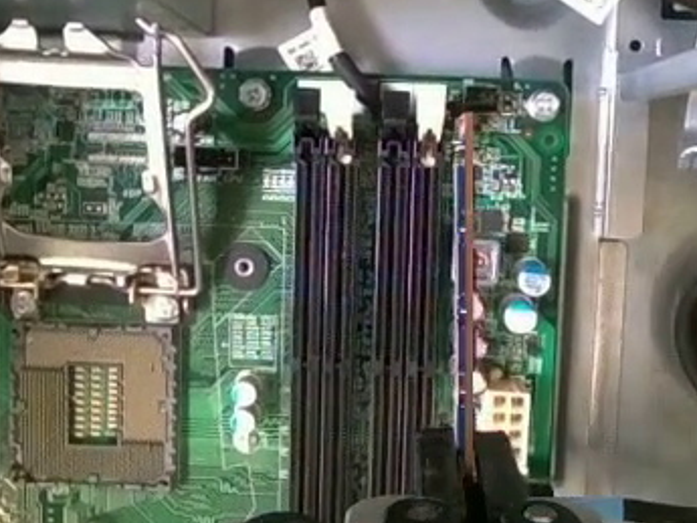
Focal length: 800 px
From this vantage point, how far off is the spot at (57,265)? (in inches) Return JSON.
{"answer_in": 8.0}
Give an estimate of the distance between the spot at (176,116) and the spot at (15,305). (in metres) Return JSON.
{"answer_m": 0.065}
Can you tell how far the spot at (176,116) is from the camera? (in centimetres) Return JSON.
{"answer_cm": 19.2}
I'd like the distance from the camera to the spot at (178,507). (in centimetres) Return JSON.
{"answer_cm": 21.6}
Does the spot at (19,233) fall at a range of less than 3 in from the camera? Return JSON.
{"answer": false}
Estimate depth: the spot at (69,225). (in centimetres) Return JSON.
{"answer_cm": 20.7}
